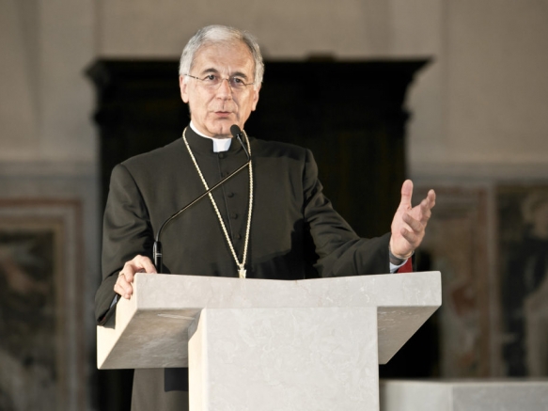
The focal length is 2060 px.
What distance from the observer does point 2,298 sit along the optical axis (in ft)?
50.2

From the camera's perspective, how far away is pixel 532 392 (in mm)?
8200

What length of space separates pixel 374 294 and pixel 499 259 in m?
12.5

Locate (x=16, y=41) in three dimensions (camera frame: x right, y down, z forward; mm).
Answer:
(-1968, -1250, 15771)

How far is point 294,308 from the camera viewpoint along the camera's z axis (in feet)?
14.8

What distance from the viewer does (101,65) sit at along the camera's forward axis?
1435 centimetres

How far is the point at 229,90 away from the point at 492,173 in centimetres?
1117

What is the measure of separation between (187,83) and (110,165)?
837 centimetres

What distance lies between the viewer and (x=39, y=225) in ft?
51.3

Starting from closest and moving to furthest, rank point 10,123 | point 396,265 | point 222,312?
point 222,312 → point 396,265 → point 10,123

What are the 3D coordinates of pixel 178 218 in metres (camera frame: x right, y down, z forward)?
(-0.28, 0.04, 6.02)

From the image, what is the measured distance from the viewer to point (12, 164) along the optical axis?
614 inches

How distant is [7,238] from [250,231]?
31.6ft

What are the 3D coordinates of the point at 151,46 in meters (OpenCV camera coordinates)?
(-0.96, -1.25, 16.21)

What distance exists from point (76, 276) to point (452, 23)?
3.93 metres

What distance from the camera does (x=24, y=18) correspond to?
15826 millimetres

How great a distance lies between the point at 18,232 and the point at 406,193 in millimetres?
10742

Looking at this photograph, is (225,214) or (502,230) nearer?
(225,214)

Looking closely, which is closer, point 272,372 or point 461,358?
point 272,372

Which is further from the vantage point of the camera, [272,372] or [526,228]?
[526,228]

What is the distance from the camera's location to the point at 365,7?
55.2 feet

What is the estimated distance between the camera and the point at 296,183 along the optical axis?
6.36 m

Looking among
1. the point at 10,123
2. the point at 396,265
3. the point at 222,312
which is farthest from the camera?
the point at 10,123
